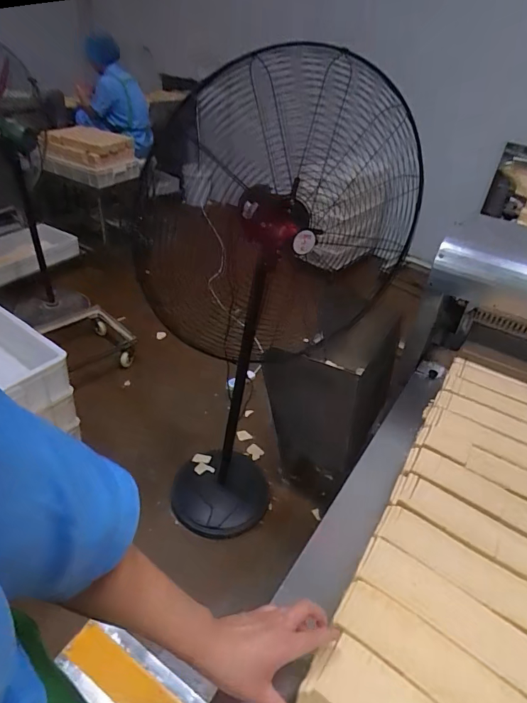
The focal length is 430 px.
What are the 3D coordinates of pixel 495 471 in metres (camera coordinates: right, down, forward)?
(0.437, 0.227, 0.819)

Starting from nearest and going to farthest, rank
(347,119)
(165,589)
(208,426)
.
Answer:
1. (165,589)
2. (347,119)
3. (208,426)

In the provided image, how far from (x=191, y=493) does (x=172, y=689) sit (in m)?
0.717

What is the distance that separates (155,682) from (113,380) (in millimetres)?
1574

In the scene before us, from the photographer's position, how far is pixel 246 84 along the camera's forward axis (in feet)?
3.025

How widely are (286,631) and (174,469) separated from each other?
1.480 m

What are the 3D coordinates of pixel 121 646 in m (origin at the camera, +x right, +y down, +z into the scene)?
(-0.396, 0.825, 1.214)

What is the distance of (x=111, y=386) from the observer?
242.1cm

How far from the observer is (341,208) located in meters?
1.088

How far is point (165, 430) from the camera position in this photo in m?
2.233

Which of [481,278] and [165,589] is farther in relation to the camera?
[481,278]

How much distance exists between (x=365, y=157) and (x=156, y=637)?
0.986 m

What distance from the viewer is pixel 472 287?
111.7 cm

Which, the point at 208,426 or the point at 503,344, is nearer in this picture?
the point at 503,344

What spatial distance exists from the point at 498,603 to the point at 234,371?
1.770m

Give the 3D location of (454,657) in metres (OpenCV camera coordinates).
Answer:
(0.227, 0.364, 0.516)

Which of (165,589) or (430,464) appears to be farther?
(430,464)

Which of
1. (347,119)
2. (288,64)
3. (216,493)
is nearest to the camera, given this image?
(288,64)

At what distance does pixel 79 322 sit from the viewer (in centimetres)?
263.3

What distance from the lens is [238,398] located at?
2.221 m

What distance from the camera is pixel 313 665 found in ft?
1.575

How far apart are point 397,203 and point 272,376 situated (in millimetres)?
728

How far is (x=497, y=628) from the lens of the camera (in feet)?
1.821
